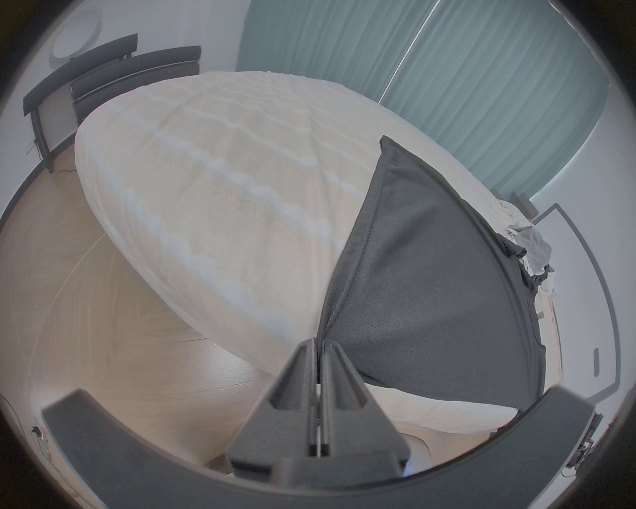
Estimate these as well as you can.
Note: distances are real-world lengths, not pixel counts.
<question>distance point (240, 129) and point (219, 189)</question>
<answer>11.9 centimetres</answer>
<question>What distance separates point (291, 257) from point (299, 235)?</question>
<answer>2.0 centimetres</answer>
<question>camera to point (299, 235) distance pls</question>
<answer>12.7 centimetres</answer>
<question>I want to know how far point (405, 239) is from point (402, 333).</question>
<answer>9.4 centimetres</answer>
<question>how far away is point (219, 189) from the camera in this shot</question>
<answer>12.3 centimetres</answer>
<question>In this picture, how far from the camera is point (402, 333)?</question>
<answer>11.1 centimetres</answer>
